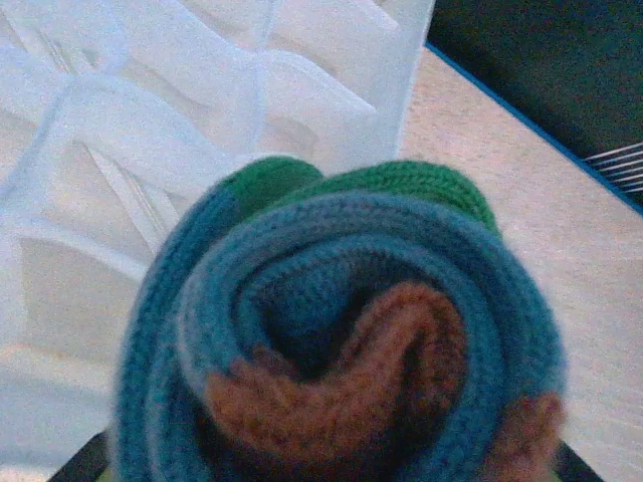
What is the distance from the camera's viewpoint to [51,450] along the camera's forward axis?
21.2 centimetres

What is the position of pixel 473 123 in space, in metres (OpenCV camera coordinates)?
(0.161, -0.125, 0.412)

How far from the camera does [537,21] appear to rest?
0.361 meters

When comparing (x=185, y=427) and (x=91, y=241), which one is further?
(x=91, y=241)

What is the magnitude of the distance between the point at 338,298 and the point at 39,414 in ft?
0.739

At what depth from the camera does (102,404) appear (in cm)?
22.4

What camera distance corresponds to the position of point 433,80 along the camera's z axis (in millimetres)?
389

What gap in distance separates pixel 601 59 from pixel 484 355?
44.9 centimetres

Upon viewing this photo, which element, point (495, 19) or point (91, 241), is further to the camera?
point (495, 19)

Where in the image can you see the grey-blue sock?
(342, 321)

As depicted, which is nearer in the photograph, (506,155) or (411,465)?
(411,465)

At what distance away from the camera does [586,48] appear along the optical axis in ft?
1.225

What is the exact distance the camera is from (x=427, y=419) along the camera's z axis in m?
0.064

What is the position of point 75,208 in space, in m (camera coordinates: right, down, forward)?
(-0.139, -0.018, 0.219)

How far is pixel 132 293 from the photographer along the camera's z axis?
0.757 feet

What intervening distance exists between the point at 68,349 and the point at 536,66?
1.574 feet

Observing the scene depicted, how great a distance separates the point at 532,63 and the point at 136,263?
0.422 meters

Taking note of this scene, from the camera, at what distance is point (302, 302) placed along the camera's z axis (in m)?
0.070
